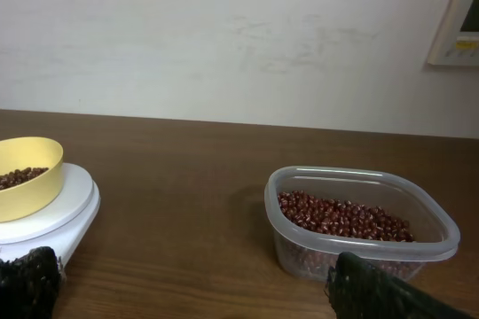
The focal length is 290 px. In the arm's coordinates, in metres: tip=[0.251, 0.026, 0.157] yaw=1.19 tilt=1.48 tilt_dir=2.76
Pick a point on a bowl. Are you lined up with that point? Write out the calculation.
Bowl: pixel (1, 199)
Spot straight below the gripper: below the picture
Error right in the picture ≈ -0.187 m
Error up in the picture ≈ 0.149 m
Picture right, in the arm's axes = (cos(yaw), sin(yaw)) = (cos(1.19), sin(1.19)) = (0.372, 0.928)
Picture up, in the arm's axes = (-sin(yaw), cos(yaw)) = (-0.928, 0.372)
Move = error right × picture right + error up × picture up = -0.187 × (0.372, 0.928) + 0.149 × (-0.928, 0.372) = (-0.208, -0.118) m
Target = tip + move = (0.251, 0.026) + (-0.208, -0.118) = (0.043, -0.092) m
Length of the move = √((-0.208)² + (-0.118)²) = 0.239 m
Lined up (within 0.02 m)? 0.239 ≥ 0.02, so no
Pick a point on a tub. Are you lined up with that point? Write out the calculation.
Tub: pixel (347, 219)
Spot straight below the gripper: below the picture
Error right in the picture ≈ 0.161 m
Error up in the picture ≈ 0.173 m
Picture right, in the arm's axes = (cos(yaw), sin(yaw)) = (cos(1.19), sin(1.19)) = (0.372, 0.928)
Picture up, in the arm's axes = (-sin(yaw), cos(yaw)) = (-0.928, 0.372)
Move = error right × picture right + error up × picture up = 0.161 × (0.372, 0.928) + 0.173 × (-0.928, 0.372) = (-0.101, 0.214) m
Target = tip + move = (0.251, 0.026) + (-0.101, 0.214) = (0.150, 0.240) m
Length of the move = √((-0.101)² + 0.214²) = 0.237 m
Lined up (within 0.02 m)? 0.237 ≥ 0.02, so no
